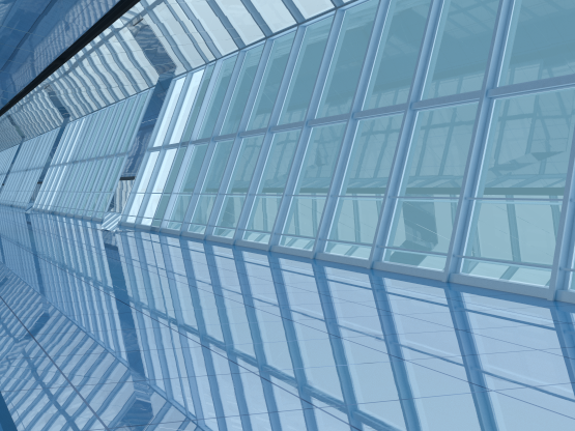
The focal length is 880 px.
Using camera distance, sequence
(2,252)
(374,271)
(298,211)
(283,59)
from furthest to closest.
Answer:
(283,59) > (298,211) > (2,252) > (374,271)

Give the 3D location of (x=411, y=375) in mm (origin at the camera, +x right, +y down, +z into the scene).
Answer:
(720, 861, 5616)

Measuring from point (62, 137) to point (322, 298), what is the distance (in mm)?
34914

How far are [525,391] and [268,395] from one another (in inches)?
53.4

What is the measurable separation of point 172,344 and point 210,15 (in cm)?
937

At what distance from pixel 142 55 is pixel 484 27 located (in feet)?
87.0

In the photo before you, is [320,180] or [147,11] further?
[320,180]

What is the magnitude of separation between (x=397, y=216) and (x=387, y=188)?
2445 centimetres

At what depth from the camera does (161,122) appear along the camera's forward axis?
24566 mm

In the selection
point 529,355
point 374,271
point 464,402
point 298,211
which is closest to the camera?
point 464,402

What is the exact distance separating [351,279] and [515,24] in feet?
116

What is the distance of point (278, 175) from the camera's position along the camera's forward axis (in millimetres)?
35747

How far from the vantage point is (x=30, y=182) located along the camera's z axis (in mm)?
55937

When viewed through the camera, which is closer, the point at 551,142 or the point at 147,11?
the point at 147,11

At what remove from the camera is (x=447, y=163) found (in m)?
39.7

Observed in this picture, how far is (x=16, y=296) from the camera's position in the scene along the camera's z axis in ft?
31.3

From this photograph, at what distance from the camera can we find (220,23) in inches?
650

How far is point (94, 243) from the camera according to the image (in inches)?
734

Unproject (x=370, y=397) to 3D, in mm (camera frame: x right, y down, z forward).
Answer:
(432, 869, 5056)

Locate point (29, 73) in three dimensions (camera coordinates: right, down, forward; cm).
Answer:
(-609, -325, 2120)

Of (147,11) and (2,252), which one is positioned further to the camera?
(2,252)

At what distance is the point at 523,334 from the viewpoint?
23.5 ft

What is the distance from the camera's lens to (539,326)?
296 inches
